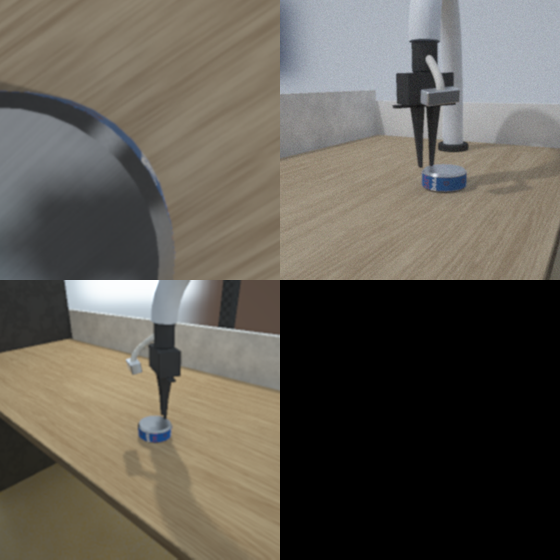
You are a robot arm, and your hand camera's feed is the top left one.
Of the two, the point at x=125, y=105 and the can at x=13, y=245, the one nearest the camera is the can at x=13, y=245.
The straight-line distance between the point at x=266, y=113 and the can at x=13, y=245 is 0.083 metres.
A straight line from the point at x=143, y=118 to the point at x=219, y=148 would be 0.025 metres long.
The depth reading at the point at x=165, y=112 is 0.160 metres.
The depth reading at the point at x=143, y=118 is 0.161 metres.
